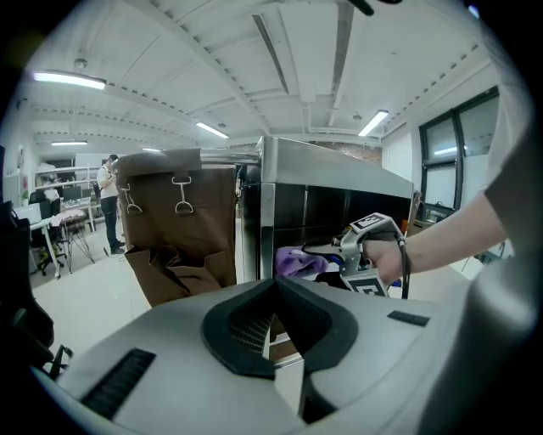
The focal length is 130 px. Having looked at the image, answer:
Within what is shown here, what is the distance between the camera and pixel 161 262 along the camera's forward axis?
18.9 centimetres

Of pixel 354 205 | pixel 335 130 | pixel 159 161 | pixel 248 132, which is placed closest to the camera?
pixel 159 161

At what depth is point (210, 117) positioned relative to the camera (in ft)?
8.736

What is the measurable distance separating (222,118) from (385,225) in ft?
13.012

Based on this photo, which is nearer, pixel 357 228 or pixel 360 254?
pixel 360 254

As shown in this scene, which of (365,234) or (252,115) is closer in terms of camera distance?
(365,234)

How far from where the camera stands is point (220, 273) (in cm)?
22.6

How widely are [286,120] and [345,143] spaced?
187.6 centimetres

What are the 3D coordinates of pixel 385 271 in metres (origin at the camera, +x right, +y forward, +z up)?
(0.159, 0.139, -0.078)

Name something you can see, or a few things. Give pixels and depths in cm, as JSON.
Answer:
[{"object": "brown bag", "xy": [175, 229], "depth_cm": 19.5}, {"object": "crumpled purple cloth", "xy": [298, 262], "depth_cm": 30.4}]

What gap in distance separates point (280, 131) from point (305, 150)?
13.397ft

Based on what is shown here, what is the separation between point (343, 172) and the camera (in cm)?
25.3

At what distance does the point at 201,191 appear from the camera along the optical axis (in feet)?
0.624

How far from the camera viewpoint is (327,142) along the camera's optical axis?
3310mm

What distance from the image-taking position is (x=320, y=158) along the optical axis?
0.229 m

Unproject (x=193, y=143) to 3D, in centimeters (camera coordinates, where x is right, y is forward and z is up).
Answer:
(-273.4, 359.4, 250.6)

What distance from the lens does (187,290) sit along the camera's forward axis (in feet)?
0.781

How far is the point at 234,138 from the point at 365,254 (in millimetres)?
4425
